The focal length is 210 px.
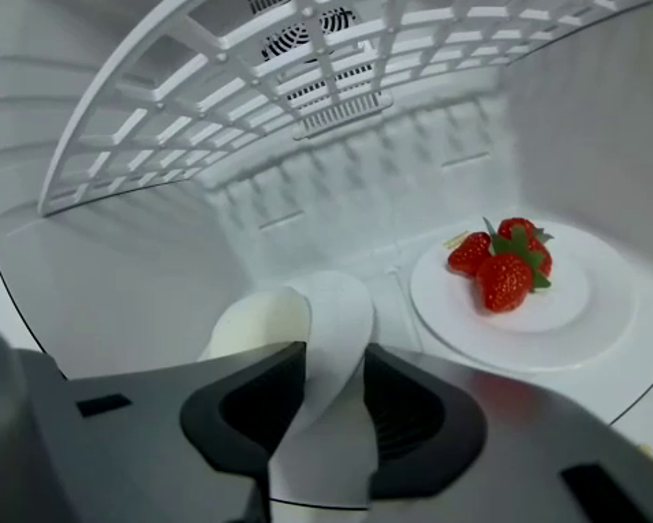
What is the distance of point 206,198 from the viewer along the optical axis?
0.710 ft

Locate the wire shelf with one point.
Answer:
[347, 21]

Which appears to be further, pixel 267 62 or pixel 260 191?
pixel 260 191

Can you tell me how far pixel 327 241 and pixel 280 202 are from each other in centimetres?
6.6

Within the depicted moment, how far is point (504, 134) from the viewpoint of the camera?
14.9cm

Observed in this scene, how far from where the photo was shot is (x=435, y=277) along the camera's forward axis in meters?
0.14

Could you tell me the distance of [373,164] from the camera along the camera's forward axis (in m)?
0.19

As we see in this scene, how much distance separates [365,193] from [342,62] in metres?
0.13

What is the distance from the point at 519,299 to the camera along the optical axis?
0.286ft

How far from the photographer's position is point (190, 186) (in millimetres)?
196

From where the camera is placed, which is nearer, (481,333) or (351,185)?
(481,333)

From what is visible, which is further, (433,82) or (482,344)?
(433,82)

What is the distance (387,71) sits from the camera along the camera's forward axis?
0.11m

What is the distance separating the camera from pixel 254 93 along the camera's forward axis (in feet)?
0.54

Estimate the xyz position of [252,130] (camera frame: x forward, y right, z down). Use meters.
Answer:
(0.140, -0.060, -0.102)

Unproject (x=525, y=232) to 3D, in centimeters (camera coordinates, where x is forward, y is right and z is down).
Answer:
(9.2, 11.8, -1.5)

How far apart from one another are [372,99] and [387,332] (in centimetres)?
20.5

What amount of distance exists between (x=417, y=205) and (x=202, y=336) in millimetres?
249
